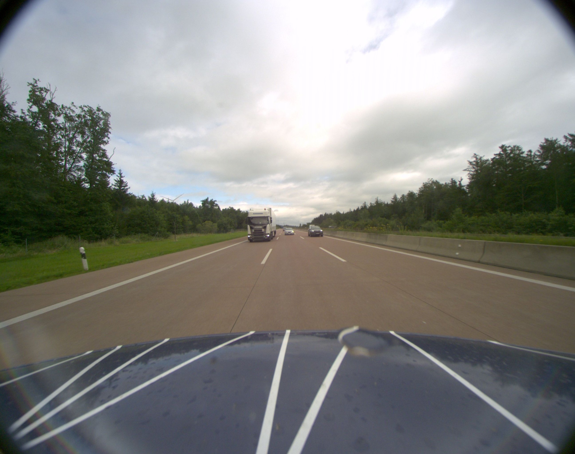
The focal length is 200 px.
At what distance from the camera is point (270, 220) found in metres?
23.7

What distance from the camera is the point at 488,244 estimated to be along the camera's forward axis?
24.8ft

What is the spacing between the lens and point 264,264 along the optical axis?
30.6 feet

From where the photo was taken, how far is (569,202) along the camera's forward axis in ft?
176

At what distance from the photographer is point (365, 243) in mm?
17508

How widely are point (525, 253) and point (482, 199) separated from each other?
82724 millimetres

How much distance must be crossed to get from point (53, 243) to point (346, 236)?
123ft

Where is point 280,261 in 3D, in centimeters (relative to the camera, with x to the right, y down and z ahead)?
(-38, 157, 978)

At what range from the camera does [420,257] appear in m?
9.74

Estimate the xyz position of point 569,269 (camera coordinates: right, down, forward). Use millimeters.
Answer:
(7175, 1036, 5164)

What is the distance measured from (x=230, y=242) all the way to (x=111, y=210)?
36.1 metres

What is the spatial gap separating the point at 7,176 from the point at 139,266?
121 ft

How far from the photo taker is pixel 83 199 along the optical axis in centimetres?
3861

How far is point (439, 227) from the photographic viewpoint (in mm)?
54697

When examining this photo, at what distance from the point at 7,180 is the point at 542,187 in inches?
4218

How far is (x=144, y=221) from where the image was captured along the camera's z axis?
4626 centimetres

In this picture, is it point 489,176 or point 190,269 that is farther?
point 489,176

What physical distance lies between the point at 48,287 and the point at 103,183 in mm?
43141

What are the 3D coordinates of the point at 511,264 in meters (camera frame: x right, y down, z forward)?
(7.10, 1.12, 6.44)

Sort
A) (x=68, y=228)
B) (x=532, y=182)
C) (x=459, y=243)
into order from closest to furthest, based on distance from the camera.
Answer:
(x=459, y=243)
(x=68, y=228)
(x=532, y=182)

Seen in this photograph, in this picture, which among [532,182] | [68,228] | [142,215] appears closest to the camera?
[68,228]

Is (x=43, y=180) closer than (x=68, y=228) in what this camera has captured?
Yes

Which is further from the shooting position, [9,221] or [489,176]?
[489,176]
